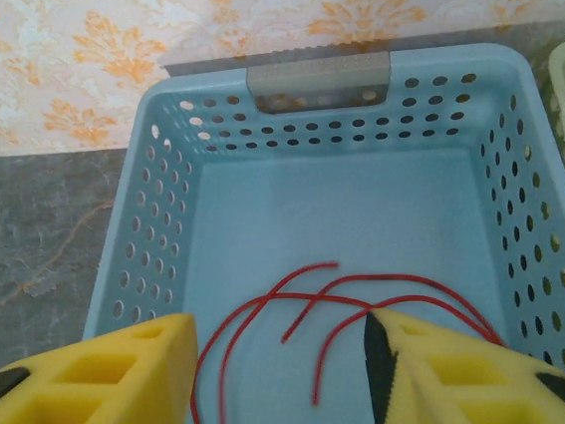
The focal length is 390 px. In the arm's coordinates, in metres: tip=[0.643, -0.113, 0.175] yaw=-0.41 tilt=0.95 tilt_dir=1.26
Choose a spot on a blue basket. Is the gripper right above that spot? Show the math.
Blue basket: at (317, 75)
Spot straight below the gripper: (315, 366)
Gap right in the image ≈ 0.013 m
Gap up in the image ≈ 0.143 m
Image right, in the arm's axes = (cos(yaw), sin(yaw)) = (cos(-0.41), sin(-0.41)) = (0.917, -0.399)
Image up, in the arm's axes = (-sin(yaw), cos(yaw)) = (0.399, 0.917)
Move = gap right × image right + gap up × image up = 0.013 × (0.917, -0.399) + 0.143 × (0.399, 0.917) = (0.069, 0.126) m
New position = tip + move = (0.643, -0.113) + (0.069, 0.126) = (0.712, 0.013) m
Distance to move = √(0.069² + 0.126²) = 0.144 m
Lined up (within 0.02 m)? 0.144 ≥ 0.02, so no
